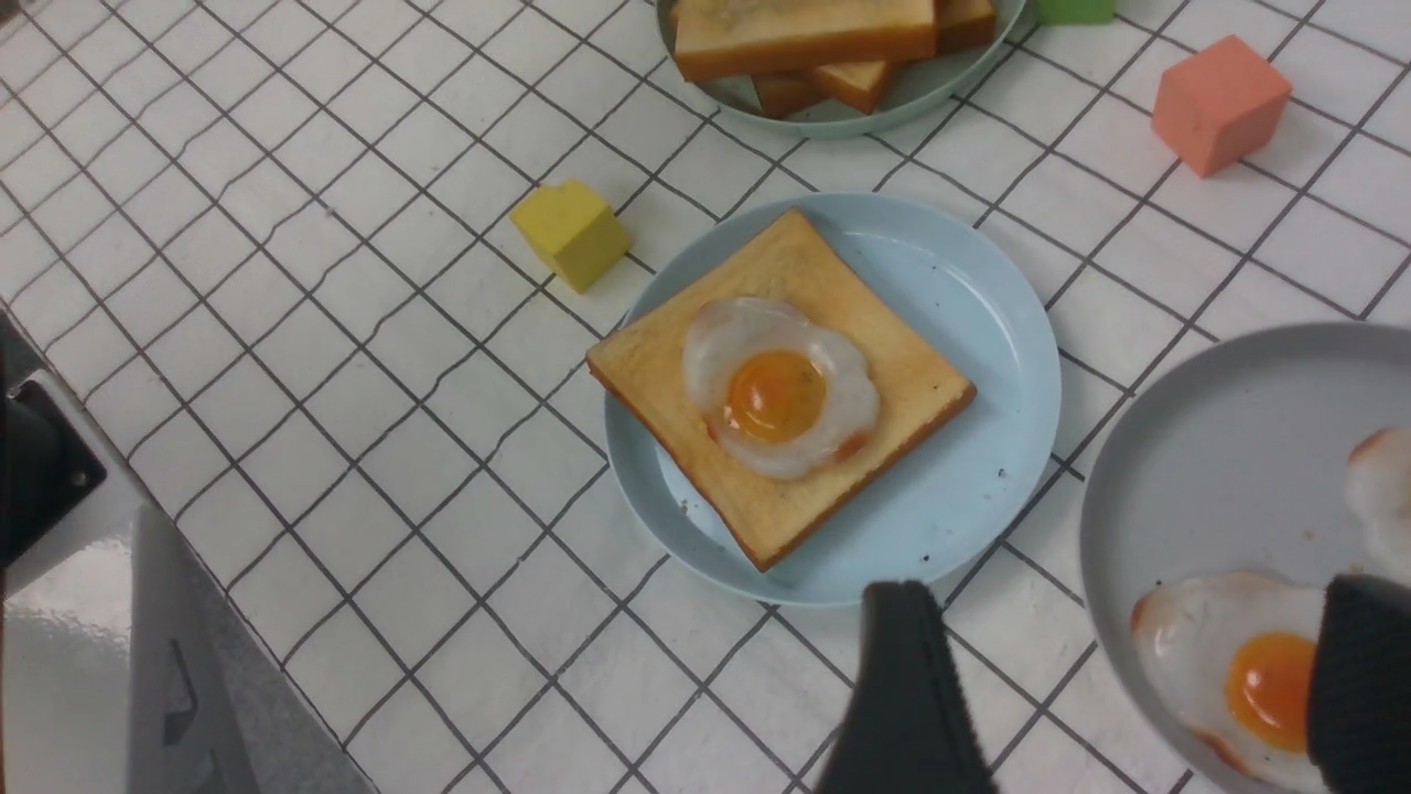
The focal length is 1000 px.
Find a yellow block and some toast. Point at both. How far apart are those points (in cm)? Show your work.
Yellow block: at (575, 235), depth ≈ 45.9 cm
Toast: at (786, 266), depth ≈ 43.8 cm
Difference across the image ≈ 9.7 cm
Depth difference = 45.9 - 43.8 = 2.1 cm
Total distance = sqrt(difference across the image^2 + depth difference^2) = sqrt(9.7^2 + 2.1^2) = 9.9 cm
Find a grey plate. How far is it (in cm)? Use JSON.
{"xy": [1213, 500], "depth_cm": 37.9}
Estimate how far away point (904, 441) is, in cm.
39.8
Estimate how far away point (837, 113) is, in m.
0.492
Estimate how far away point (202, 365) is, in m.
0.525
